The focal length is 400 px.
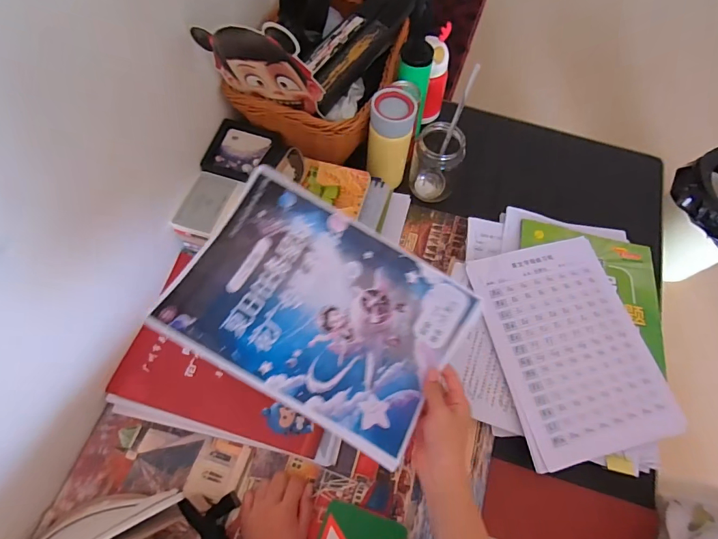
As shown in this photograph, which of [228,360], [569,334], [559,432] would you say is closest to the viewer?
[228,360]

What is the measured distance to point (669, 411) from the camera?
49.4cm

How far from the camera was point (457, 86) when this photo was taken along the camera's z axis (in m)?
1.298

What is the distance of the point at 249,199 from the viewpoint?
47.6cm

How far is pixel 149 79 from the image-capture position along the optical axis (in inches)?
18.79

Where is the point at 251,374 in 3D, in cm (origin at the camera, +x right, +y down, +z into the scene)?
(-10.6, 10.5, 40.3)

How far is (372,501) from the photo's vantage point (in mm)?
484

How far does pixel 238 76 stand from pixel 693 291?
1204 mm

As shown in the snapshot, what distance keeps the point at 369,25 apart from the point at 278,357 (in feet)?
1.674

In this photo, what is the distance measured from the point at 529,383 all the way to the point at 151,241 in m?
0.517

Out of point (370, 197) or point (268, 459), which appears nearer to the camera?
point (268, 459)

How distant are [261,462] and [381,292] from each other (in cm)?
26.5

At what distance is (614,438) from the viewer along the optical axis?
0.486 m

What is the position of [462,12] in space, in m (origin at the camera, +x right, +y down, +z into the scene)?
(0.337, -0.828, 1.325)

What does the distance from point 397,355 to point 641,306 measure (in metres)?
0.388

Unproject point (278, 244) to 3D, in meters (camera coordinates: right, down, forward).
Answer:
(-0.091, -0.027, 0.466)

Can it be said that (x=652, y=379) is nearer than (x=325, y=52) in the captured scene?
Yes

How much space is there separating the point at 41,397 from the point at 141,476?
14.9cm

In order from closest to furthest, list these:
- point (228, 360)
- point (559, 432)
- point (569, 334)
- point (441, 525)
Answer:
point (441, 525) → point (228, 360) → point (559, 432) → point (569, 334)

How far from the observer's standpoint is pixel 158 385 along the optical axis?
52.9 centimetres

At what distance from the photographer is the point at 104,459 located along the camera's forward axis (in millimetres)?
502

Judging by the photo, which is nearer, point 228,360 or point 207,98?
point 228,360

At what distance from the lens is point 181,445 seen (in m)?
0.511
